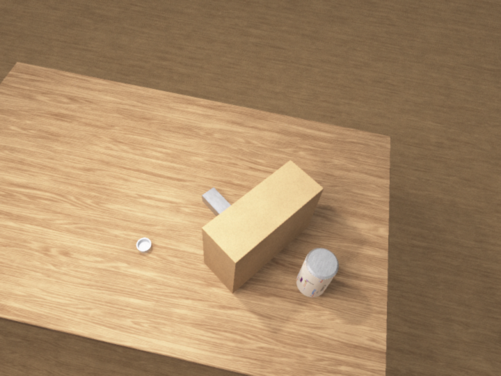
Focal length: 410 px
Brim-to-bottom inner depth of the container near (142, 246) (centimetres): 1.3 centimetres
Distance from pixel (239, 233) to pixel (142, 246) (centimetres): 27.5 centimetres
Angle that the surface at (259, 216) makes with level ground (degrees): 0 degrees
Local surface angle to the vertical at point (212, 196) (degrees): 90 degrees
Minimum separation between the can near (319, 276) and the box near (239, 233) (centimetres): 6.5 centimetres
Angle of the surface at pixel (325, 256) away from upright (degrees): 90 degrees
